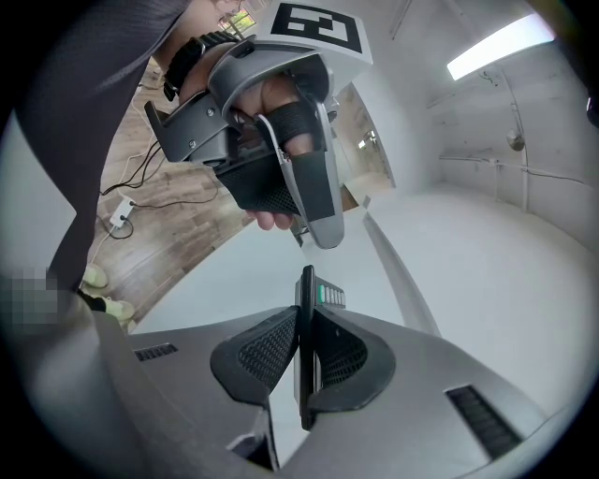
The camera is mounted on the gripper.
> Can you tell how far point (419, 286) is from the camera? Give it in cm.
approx. 69.6cm
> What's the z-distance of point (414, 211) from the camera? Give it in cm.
approx. 140.1cm
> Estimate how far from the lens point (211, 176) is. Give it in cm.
approx. 122.2cm
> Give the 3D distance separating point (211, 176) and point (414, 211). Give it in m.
approx. 2.274m
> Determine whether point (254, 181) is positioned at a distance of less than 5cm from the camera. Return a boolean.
false
